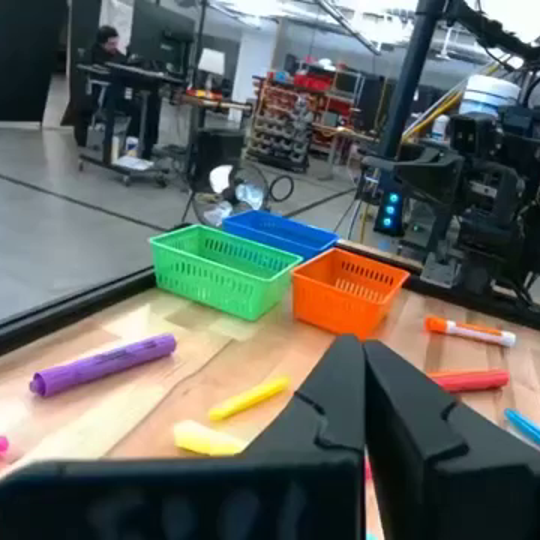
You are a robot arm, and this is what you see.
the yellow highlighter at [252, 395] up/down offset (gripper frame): down: 126 mm
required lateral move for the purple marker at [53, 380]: left
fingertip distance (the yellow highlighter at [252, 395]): 221 mm
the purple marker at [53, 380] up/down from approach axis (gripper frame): down: 100 mm
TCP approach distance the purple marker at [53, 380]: 148 mm
